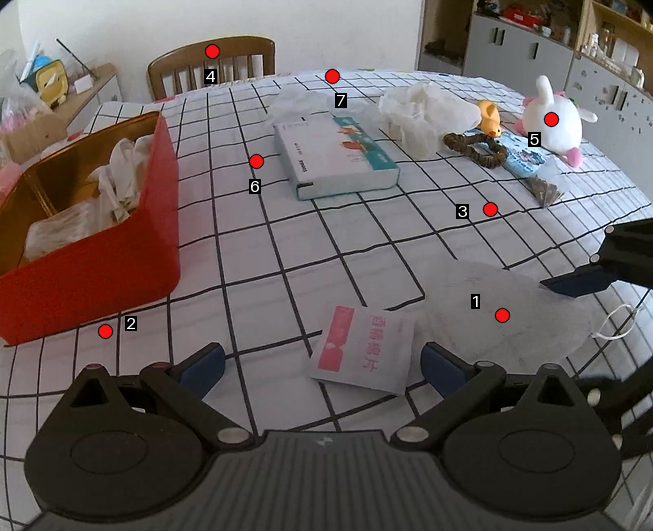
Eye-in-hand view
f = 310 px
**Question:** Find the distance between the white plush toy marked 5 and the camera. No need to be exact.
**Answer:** 0.30 meters

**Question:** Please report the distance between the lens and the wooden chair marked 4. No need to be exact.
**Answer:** 0.80 meters

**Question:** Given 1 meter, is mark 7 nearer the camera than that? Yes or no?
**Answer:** yes

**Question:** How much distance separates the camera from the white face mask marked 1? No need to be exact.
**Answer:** 0.17 meters

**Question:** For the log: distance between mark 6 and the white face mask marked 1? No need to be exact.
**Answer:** 0.25 meters

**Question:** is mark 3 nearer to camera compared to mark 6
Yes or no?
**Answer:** yes

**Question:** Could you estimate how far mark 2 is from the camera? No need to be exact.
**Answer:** 0.16 meters

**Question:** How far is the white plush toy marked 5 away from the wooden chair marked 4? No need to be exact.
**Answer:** 1.02 meters

